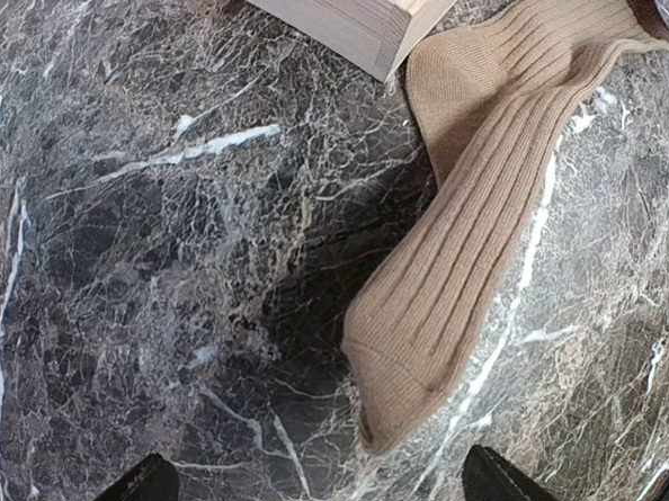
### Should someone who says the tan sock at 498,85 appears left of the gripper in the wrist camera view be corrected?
Yes

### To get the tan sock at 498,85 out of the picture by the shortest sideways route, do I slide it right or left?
Right

